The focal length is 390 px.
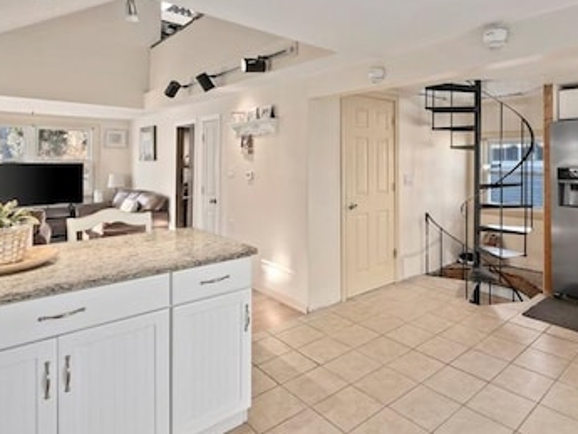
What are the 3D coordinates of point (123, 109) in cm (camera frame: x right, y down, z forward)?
(-255, -182, 708)

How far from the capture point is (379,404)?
92.5 inches

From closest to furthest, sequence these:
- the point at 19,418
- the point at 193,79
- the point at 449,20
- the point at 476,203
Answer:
the point at 19,418 < the point at 449,20 < the point at 476,203 < the point at 193,79

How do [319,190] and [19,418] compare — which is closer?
[19,418]

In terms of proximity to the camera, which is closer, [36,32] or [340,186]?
[340,186]

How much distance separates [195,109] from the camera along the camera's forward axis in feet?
19.7

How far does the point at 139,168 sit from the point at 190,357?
644 cm

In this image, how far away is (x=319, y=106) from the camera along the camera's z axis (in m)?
3.74

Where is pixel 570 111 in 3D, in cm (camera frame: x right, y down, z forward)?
(280, -104, 325)

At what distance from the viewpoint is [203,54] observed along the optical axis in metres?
5.28

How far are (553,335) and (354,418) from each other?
71.1 inches

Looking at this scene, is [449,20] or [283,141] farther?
[283,141]

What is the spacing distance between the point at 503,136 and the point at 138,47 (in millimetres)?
5969

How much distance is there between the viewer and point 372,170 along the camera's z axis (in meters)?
4.13

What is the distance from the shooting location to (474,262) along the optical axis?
3.73 metres

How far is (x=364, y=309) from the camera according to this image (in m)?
3.78

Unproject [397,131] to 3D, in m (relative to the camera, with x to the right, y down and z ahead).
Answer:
(1.27, -0.99, 4.22)

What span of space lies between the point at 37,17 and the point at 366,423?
5000 millimetres

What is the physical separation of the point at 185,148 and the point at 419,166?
3887 mm

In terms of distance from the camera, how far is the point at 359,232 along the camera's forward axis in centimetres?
411

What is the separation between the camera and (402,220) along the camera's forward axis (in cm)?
442

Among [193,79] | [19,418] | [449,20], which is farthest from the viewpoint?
[193,79]

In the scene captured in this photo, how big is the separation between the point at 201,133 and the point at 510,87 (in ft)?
13.4
